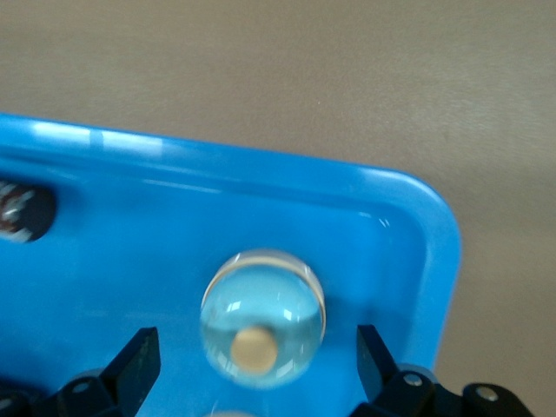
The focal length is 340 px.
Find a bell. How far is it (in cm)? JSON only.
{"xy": [264, 317], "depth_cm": 14.7}
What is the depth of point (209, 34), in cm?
16.2
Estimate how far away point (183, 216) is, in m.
0.177
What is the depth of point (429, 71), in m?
0.157
